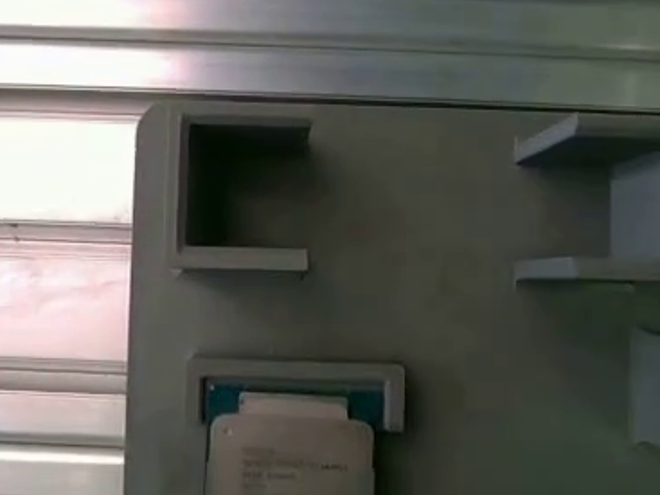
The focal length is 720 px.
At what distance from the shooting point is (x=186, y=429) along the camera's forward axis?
19.4 cm

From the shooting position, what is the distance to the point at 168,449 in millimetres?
194

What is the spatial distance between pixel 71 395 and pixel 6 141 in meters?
0.077

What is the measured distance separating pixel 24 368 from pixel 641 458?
0.177m

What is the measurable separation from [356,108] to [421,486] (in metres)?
0.107

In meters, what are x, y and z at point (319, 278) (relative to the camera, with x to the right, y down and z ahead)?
(-0.003, 0.008, 0.200)

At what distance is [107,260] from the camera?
0.203 metres

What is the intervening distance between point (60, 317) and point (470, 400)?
119 millimetres

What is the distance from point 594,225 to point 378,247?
0.062m

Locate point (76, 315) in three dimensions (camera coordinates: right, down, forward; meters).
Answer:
(-0.074, 0.020, 0.201)

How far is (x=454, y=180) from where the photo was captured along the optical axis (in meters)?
0.206

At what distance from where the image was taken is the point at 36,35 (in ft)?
0.669

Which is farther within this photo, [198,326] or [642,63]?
[642,63]

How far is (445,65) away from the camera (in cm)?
21.3

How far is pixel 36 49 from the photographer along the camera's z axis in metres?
0.203

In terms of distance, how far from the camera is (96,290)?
202 mm

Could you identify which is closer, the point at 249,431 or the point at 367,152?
the point at 249,431

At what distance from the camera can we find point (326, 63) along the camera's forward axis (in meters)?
0.210

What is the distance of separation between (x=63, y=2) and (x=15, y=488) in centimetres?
14.3

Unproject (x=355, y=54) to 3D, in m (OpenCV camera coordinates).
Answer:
(0.007, -0.057, 0.211)

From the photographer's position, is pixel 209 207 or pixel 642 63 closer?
pixel 209 207
